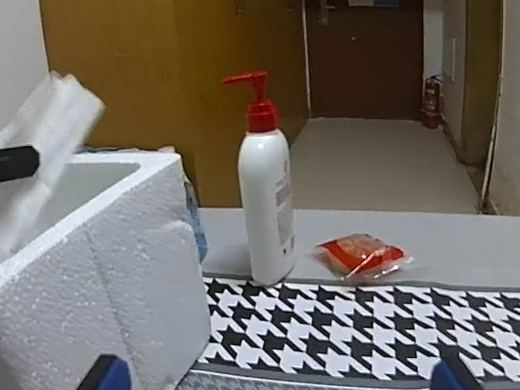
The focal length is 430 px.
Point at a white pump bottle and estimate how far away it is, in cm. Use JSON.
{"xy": [268, 202], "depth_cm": 37.7}
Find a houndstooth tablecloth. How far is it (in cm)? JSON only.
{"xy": [349, 328], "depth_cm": 35.8}
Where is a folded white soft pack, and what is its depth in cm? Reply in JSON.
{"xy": [48, 139], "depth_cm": 21.8}
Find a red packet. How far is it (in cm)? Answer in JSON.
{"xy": [359, 254], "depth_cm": 41.3}
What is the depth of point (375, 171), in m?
2.670
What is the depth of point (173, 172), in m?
0.278
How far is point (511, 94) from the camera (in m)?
1.612
